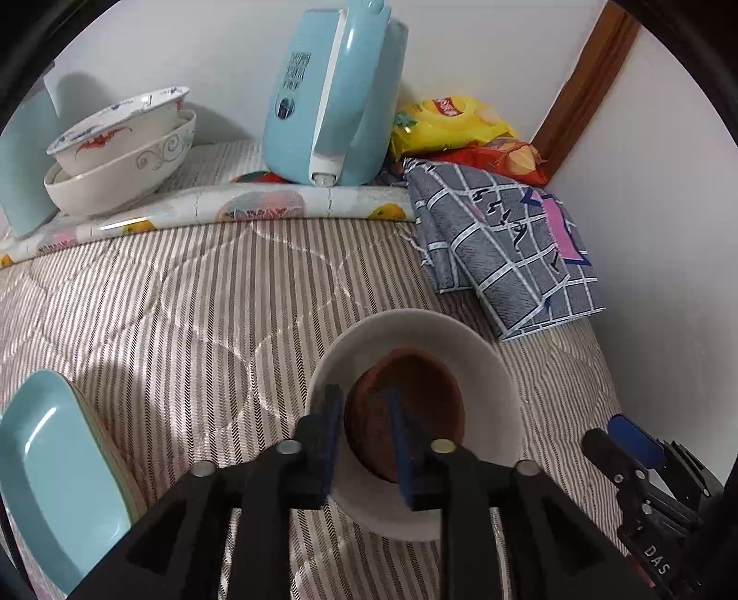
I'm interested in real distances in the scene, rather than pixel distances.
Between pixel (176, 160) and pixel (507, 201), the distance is 34.9 cm.
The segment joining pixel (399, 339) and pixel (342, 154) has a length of 18.3 cm.
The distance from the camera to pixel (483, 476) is 7.0 cm.
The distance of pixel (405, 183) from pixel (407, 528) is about 29.4 cm.
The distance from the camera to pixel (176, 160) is 20.3 cm.
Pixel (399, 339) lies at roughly 16.1 cm from the camera.
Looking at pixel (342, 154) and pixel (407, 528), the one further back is pixel (342, 154).
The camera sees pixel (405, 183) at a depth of 27.3 cm.
